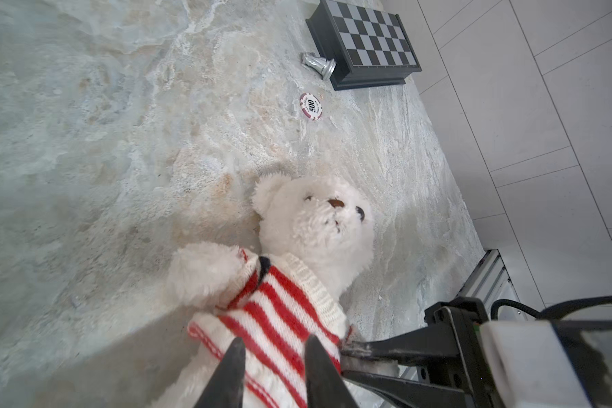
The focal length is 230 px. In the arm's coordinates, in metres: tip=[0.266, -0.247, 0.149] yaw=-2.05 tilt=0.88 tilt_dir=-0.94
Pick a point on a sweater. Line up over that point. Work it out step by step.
Sweater: at (277, 318)
Where the gripper would land: (226, 329)
Gap right in the image ≈ 0.033 m
Gap up in the image ≈ 0.005 m
Image right, in the arm's axes = (cos(yaw), sin(yaw)) = (cos(-2.05), sin(-2.05)) = (-0.461, -0.887)
Image up, in the arm's axes = (-sin(yaw), cos(yaw)) = (0.887, -0.461)
Move = gap right · image right + gap up · image up = 0.033 · (-0.461, -0.887) + 0.005 · (0.887, -0.461) = (-0.011, -0.032) m
Goal = tip + move = (0.266, -0.247) + (-0.011, -0.032) = (0.255, -0.279) m
Distance to move = √((-0.011)² + (-0.032)²) = 0.034 m
Lined up already (within 0.02 m)? 0.034 ≥ 0.02, so no
